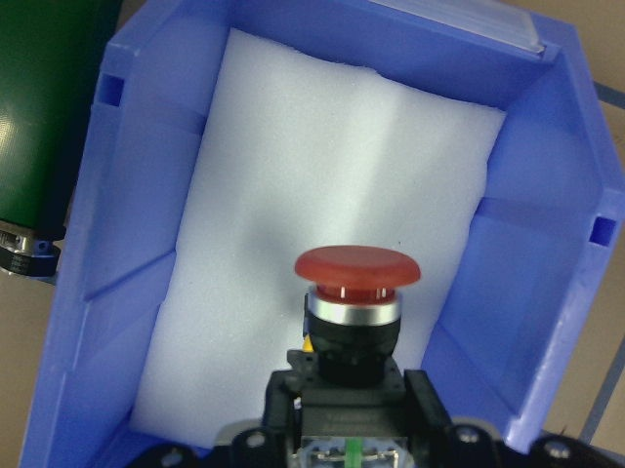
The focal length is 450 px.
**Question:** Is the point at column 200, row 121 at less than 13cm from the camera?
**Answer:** Nope

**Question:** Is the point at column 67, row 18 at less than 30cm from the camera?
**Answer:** Yep

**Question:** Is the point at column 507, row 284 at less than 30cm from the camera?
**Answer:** Yep

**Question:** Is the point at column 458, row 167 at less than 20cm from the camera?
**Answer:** Nope

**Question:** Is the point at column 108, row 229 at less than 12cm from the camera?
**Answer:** Nope

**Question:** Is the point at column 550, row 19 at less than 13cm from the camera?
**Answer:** Nope

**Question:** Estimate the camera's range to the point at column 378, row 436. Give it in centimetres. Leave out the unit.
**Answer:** 14

